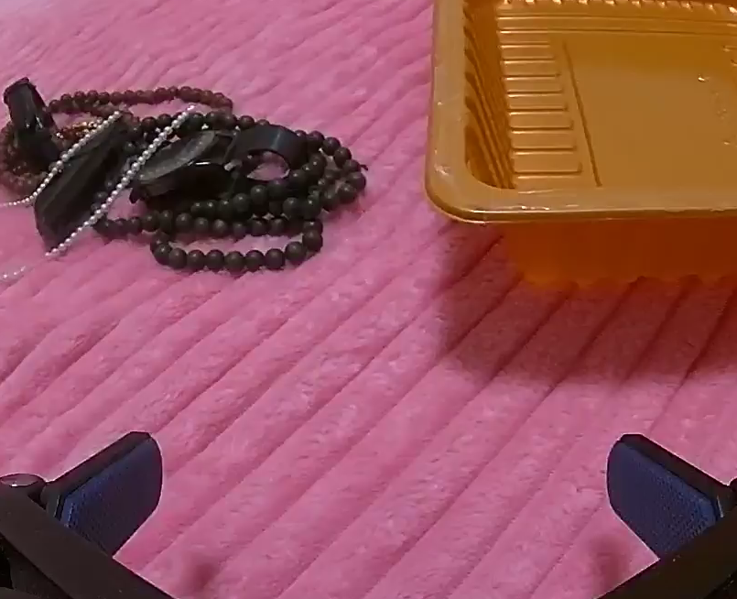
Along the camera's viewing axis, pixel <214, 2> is 17in out.
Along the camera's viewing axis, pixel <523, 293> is 9in out.
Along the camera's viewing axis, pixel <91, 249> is 11in out.
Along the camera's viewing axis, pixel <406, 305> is 9in out.
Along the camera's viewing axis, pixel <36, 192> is 12in out.
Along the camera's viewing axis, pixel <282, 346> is 9in out.
